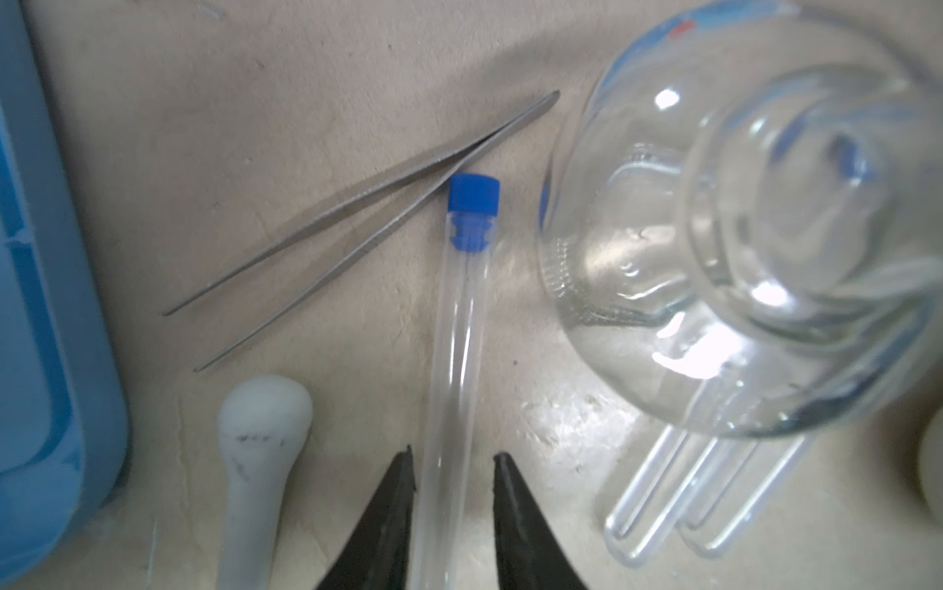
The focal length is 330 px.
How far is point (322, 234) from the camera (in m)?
0.11
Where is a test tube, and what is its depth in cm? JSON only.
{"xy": [473, 189], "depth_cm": 9.8}
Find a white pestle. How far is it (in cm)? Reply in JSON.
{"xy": [263, 425], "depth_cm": 8.9}
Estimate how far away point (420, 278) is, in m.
0.11
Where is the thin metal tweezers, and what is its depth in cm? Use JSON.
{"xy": [459, 152], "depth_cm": 10.7}
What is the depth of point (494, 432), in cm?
11.0
